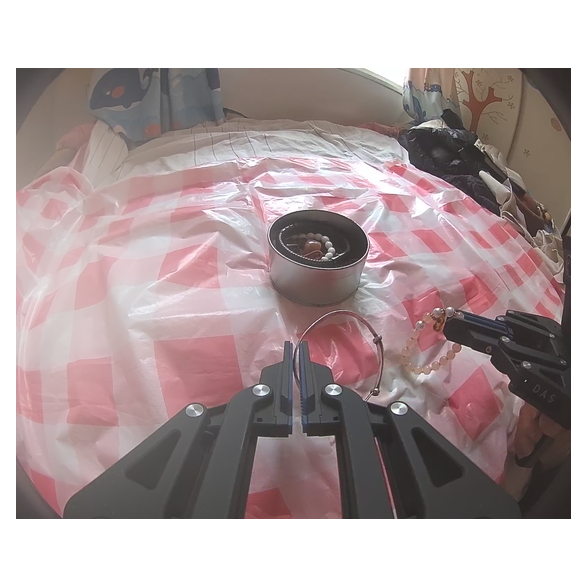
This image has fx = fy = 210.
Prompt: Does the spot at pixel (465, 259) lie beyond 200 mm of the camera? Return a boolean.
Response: true

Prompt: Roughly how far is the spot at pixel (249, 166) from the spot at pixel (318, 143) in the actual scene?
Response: 386 mm

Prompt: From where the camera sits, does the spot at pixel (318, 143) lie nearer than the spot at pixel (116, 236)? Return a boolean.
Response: false

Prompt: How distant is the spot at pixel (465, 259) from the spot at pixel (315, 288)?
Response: 256 mm

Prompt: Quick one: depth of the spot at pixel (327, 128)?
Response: 673 mm

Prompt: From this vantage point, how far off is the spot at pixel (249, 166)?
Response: 359 mm

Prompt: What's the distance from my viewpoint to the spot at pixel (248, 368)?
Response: 134 mm

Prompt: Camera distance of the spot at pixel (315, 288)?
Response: 182 mm

